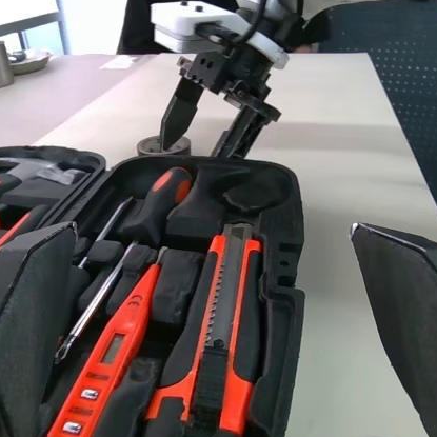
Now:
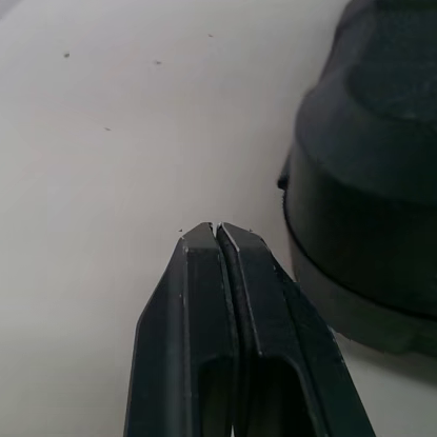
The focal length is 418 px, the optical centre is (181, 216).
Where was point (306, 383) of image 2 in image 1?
on the gripper
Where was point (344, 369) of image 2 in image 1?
on the gripper
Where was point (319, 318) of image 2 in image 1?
on the gripper
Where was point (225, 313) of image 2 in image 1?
on the gripper
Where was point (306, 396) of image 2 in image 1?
on the gripper
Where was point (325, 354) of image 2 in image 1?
on the gripper
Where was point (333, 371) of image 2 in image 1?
on the gripper
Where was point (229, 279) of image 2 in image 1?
on the gripper
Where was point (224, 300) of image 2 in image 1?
on the gripper
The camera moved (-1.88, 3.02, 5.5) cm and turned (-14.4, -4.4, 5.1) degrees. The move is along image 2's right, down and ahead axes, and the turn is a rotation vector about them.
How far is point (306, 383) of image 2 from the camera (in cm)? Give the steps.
Match in image 1: it moves with the camera, so can't triangulate
Depth: about 5.8 cm
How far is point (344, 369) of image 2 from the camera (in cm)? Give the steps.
Match in image 1: it moves with the camera, so can't triangulate
Depth: about 6.1 cm
